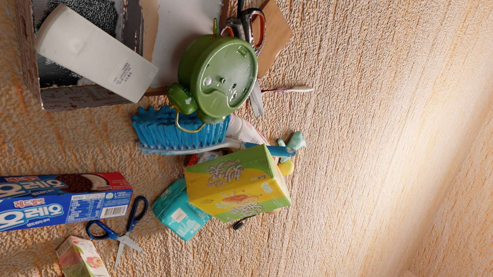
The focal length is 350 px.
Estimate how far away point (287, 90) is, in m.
0.756
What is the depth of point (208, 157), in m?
0.691
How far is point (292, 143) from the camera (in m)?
0.853
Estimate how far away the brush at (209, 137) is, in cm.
62.7
